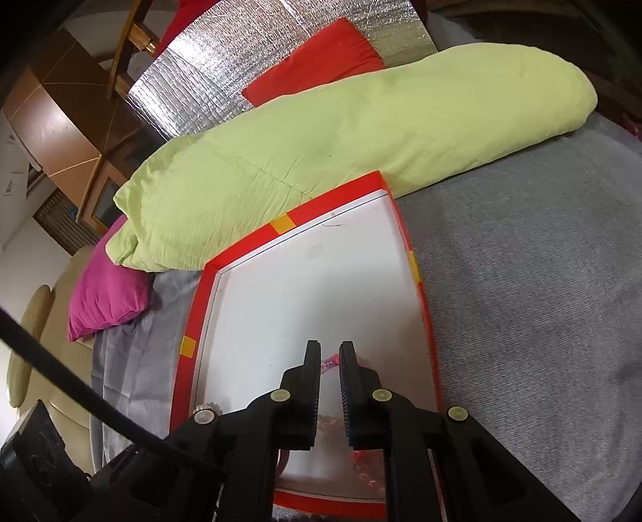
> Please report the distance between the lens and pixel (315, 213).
roughly 26.2 centimetres
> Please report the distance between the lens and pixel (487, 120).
roughly 15.6 centimetres
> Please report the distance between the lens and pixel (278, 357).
roughly 19.9 centimetres
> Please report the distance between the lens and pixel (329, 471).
roughly 12.5 centimetres
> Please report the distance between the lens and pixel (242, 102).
roughly 63.5 centimetres
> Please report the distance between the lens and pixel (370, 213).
roughly 23.1 centimetres
